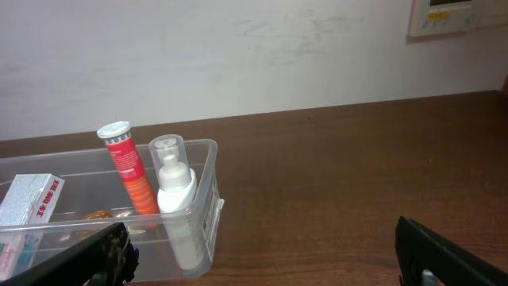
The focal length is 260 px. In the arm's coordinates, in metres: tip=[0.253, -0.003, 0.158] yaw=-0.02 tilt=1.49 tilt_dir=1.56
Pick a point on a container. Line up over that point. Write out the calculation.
Container: pixel (94, 193)
Where the gripper would land: below the image
Offset right in the image: about -0.243 m
Offset up in the image: about 0.215 m
Image right, in the arm's axes = (cos(yaw), sin(yaw)) = (cos(-0.02), sin(-0.02)) = (1.000, -0.020)
Image up, in the arm's axes = (-sin(yaw), cos(yaw)) = (0.020, 1.000)
Move = offset right * image right + offset up * image up = -0.243 * (1.000, -0.020) + 0.215 * (0.020, 1.000) = (-0.239, 0.220) m
Goal = tip + move = (0.253, -0.003) + (-0.239, 0.220) = (0.014, 0.217) m
Length of the move = sqrt((-0.239)^2 + 0.220^2) = 0.325 m
Already lined up (within 0.02 m)? 0.325 >= 0.02, so no
